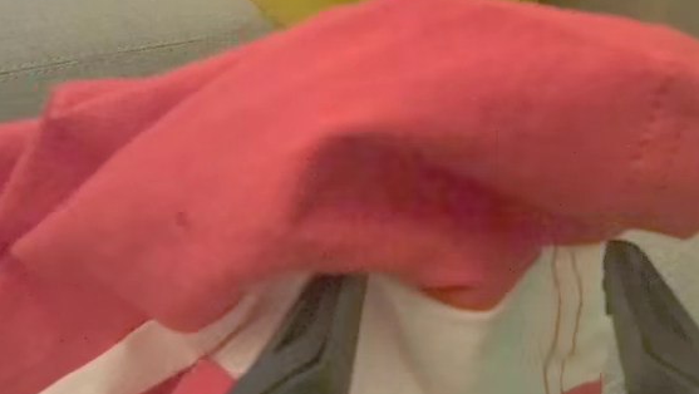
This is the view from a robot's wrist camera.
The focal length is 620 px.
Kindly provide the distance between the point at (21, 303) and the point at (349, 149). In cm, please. About 10.1 cm
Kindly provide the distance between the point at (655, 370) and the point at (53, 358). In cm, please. About 13.1 cm
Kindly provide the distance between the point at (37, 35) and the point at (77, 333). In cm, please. About 48.2 cm
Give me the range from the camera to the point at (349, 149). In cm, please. About 8.5 cm
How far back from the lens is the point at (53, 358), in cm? About 15.4 cm
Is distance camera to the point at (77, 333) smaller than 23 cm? Yep
